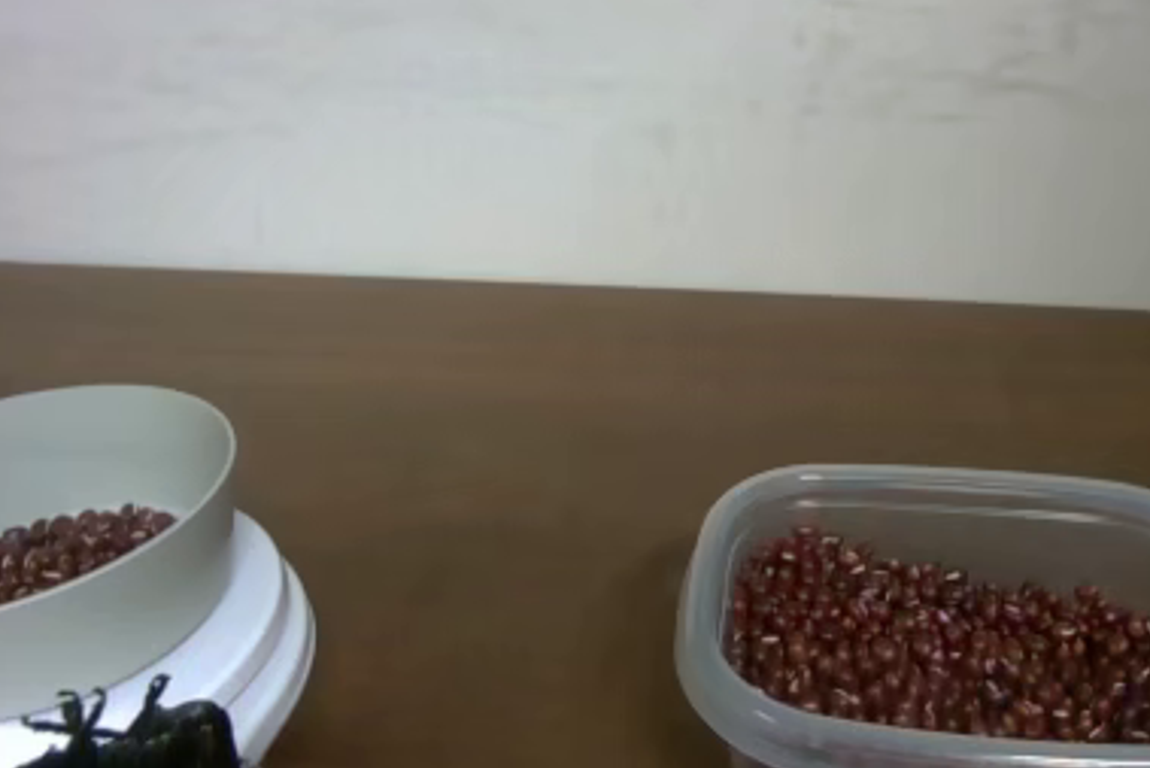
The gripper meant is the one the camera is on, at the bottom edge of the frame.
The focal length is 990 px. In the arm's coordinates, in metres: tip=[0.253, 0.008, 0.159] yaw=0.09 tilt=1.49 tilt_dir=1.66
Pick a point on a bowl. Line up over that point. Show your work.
Bowl: pixel (37, 453)
Where the gripper would land: below the image
Error right in the image ≈ -0.233 m
Error up in the image ≈ 0.212 m
Image right, in the arm's axes = (cos(yaw), sin(yaw)) = (cos(0.09), sin(0.09)) = (0.996, 0.090)
Image up, in the arm's axes = (-sin(yaw), cos(yaw)) = (-0.090, 0.996)
Move = error right × image right + error up × image up = -0.233 × (0.996, 0.090) + 0.212 × (-0.090, 0.996) = (-0.251, 0.190) m
Target = tip + move = (0.253, 0.008) + (-0.251, 0.190) = (0.002, 0.198) m
Length of the move = √((-0.251)² + 0.190²) = 0.315 m
Lined up before the move (within 0.02 m)? 0.315 ≥ 0.02, so no
